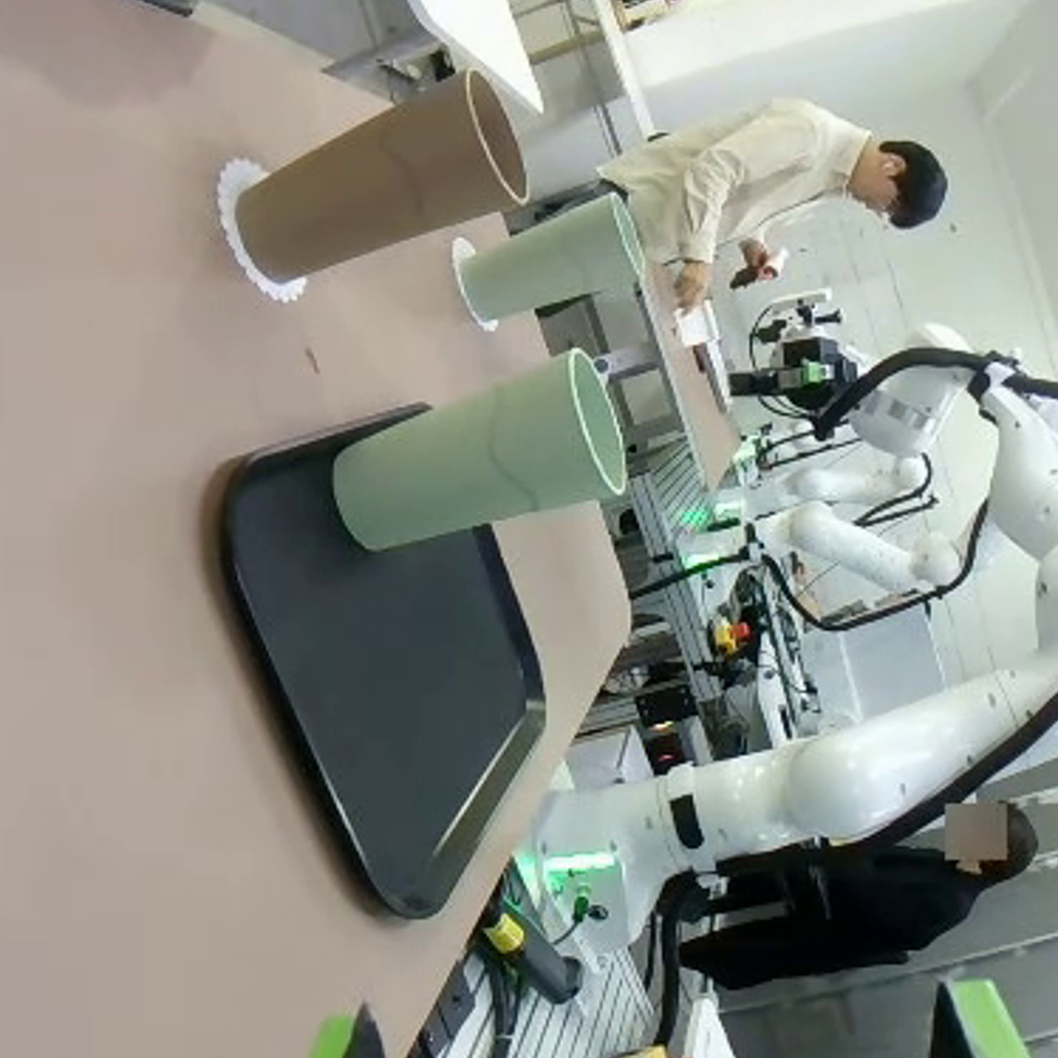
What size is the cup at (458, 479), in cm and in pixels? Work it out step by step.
True size ≈ 17.1 cm
Endpoints: (347, 525), (614, 415)
Size in the image = √((614 - 347)² + (525 - 415)²) = 289 px
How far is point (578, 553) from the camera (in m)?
1.043
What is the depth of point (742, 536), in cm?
281.7
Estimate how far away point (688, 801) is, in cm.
106.9
